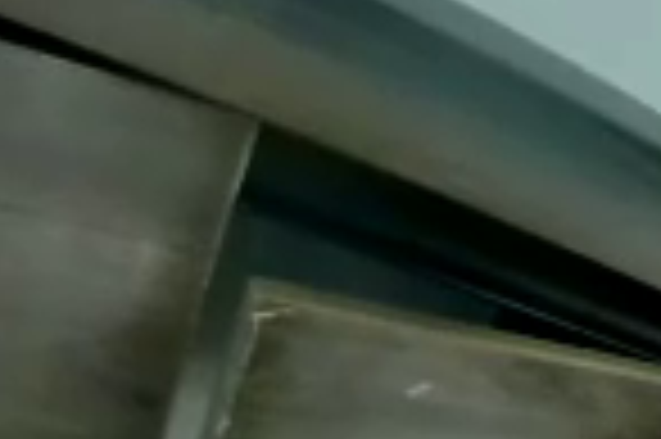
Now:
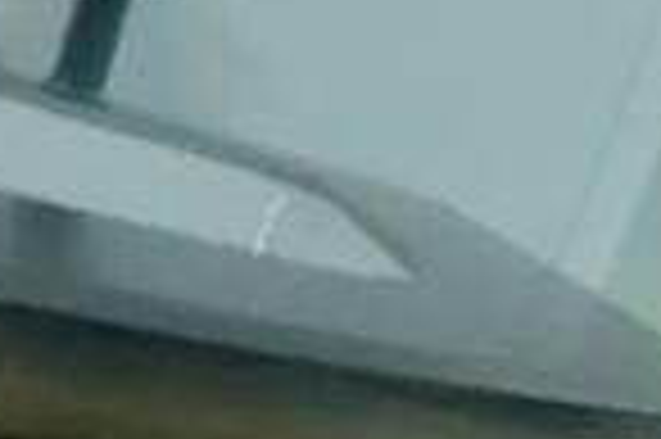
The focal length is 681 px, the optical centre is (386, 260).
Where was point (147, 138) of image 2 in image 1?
hidden
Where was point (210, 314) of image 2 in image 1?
[523, 43]
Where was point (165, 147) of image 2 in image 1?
hidden
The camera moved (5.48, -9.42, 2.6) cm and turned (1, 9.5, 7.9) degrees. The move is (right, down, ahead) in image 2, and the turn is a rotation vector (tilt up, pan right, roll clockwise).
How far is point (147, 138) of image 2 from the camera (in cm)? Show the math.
In image 1: hidden, so can't triangulate
Estimated depth ≈ 55.6 cm
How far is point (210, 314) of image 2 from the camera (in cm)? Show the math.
In image 1: (523, 43)
Lens distortion: too large to triangulate
Estimated depth ≈ 21.4 cm
